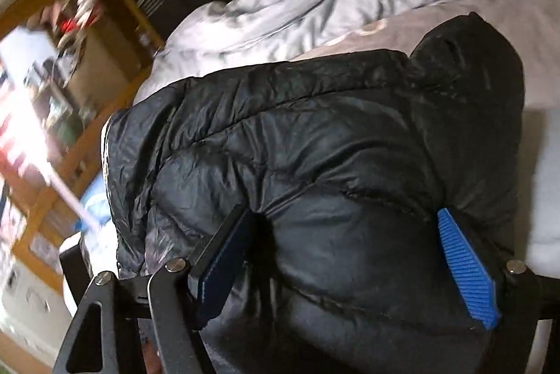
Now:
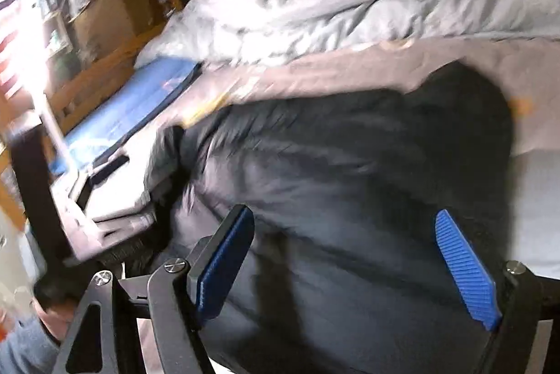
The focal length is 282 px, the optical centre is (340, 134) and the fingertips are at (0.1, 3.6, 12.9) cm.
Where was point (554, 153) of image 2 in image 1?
[550, 105]
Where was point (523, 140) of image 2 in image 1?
[526, 94]
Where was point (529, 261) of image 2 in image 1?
[542, 241]
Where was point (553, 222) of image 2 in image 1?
out of view
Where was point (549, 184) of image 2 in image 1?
[551, 142]
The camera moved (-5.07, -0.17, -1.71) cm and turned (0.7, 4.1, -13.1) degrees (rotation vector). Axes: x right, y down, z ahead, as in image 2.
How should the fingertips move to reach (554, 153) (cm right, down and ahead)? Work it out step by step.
Same point in image 1: (550, 105)
Lens distortion: too large to triangulate
Depth ≈ 24.7 cm
Right of the camera ≈ 23.8 cm
Down from the camera ≈ 2.1 cm
From the fingertips = (right, down, depth) − fingertips = (23.8, 2.1, 24.7) − (0.1, 3.6, 12.9) = (23.7, -1.5, 11.8) cm
Between the fingers? no
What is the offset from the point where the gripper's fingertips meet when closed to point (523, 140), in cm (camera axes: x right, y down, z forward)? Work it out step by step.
Same point in image 1: (526, 94)
Lens distortion: too large to triangulate
Depth ≈ 28.1 cm
Right of the camera ≈ 21.5 cm
Down from the camera ≈ 0.6 cm
From the fingertips = (right, down, depth) − fingertips = (21.5, 0.6, 28.1) − (0.1, 3.6, 12.9) = (21.4, -3.0, 15.2) cm
Between the fingers? no
